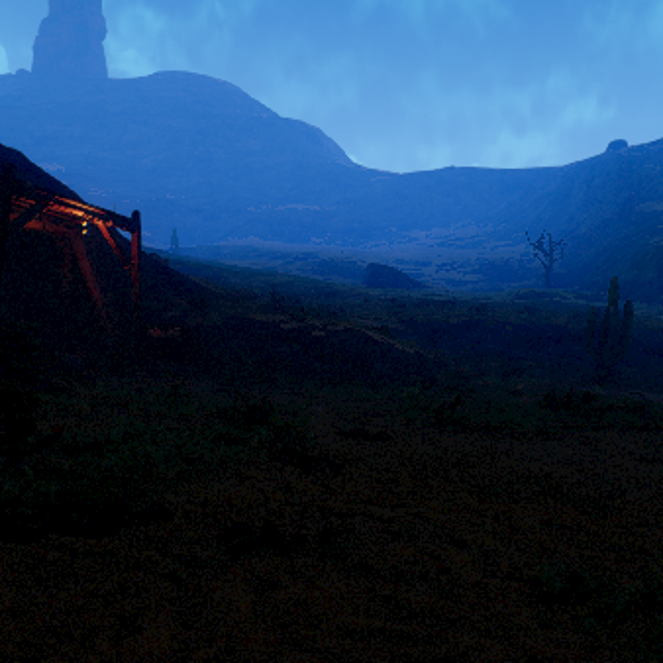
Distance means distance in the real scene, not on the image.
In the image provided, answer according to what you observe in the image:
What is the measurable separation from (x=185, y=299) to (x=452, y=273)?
58044 mm

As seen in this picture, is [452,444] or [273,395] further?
[273,395]

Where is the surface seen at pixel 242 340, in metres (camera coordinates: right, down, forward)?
(-2.91, 0.32, 20.41)

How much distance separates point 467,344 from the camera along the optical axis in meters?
30.9

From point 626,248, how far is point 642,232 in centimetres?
440

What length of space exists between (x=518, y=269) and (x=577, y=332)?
1794 inches

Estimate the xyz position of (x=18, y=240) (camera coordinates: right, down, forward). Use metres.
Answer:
(-10.03, -2.88, 20.21)

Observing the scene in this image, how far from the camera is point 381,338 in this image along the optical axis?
73.5 ft

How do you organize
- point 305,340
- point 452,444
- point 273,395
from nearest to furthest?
point 452,444
point 273,395
point 305,340

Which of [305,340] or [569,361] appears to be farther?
[569,361]

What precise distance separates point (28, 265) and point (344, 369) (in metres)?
11.1

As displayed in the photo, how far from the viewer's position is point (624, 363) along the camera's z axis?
30.0 metres

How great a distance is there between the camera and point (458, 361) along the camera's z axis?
27.0m

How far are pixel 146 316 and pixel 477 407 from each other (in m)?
13.1

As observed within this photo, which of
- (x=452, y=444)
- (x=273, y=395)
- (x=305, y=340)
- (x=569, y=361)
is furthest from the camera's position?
(x=569, y=361)

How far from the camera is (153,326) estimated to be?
19.5 metres

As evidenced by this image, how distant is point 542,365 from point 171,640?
97.7 feet

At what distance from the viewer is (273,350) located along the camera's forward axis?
65.5 feet

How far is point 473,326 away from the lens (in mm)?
32709

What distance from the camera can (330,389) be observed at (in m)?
16.1

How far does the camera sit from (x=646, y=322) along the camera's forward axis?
118 feet

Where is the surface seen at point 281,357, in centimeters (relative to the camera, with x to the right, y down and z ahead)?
(-159, 87, 1976)

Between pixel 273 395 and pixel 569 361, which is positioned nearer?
pixel 273 395
